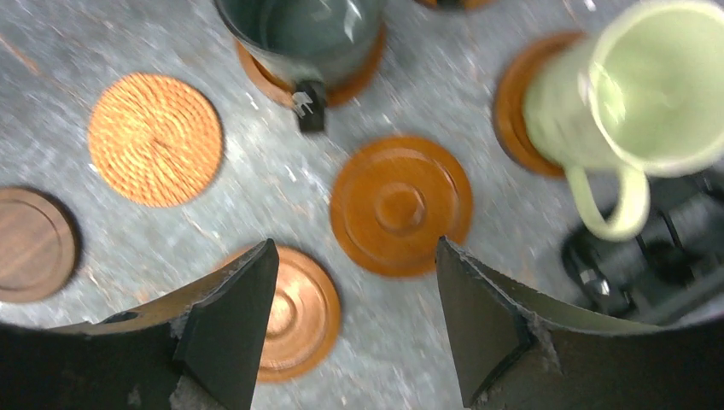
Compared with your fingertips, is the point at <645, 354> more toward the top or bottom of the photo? Bottom
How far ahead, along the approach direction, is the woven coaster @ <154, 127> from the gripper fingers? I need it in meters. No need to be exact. Roughly 0.14 meters
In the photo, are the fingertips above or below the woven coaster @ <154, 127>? Below
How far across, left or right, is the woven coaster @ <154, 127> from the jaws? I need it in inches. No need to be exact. 6 inches to the left
